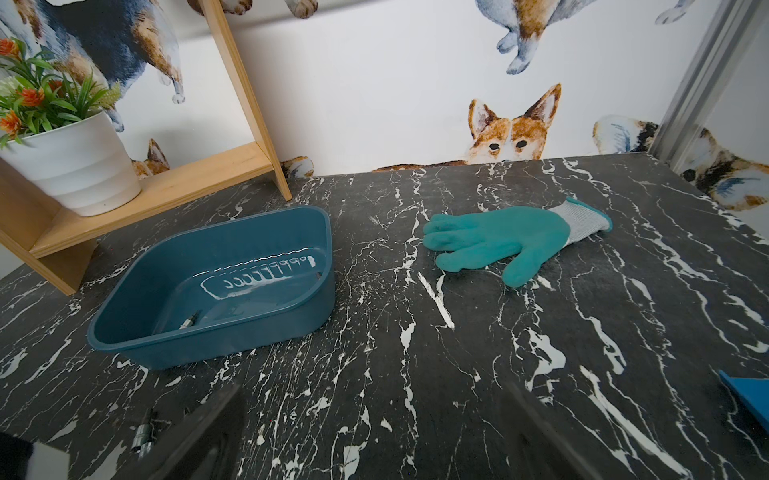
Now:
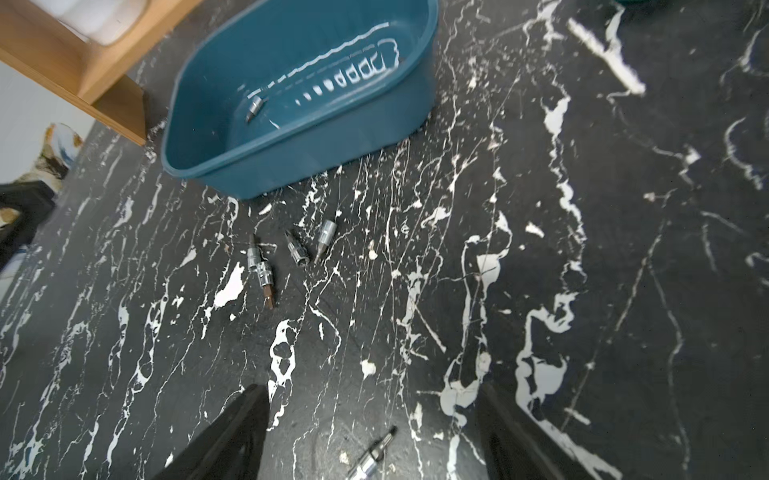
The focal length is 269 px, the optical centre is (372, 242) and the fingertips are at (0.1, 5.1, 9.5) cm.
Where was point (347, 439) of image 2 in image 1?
out of view
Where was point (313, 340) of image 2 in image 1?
out of view
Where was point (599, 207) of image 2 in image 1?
[427, 409]
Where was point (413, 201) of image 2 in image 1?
[305, 389]
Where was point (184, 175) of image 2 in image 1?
[106, 348]
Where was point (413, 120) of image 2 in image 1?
[316, 322]
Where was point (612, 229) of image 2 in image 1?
[434, 428]
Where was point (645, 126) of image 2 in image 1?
[453, 351]
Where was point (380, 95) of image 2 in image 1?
[287, 310]
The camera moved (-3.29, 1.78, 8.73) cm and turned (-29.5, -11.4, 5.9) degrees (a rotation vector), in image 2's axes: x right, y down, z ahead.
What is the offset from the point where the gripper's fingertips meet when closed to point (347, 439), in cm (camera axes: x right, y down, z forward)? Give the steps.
Match in image 1: out of view, so can't triangulate
Depth by eye: about 17.0 cm
Right of the camera: about -1.6 cm
Down from the camera: about 11.6 cm
From the fingertips = (right, down, depth) - fingertips = (-1.6, 11.6, 17.0) - (0.1, 5.1, 9.5) = (-1.7, 6.5, 7.5) cm
Between the fingers? no
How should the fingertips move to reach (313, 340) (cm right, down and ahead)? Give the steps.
Match in image 1: out of view, so can't triangulate
Depth by eye: about 20.0 cm
Right of the camera: about -4.4 cm
Down from the camera: about 6.8 cm
From the fingertips = (right, down, depth) - fingertips = (-4.4, 6.8, 20.0) - (0.1, 5.1, 9.5) = (-4.5, 1.7, 10.5) cm
Between the fingers? no
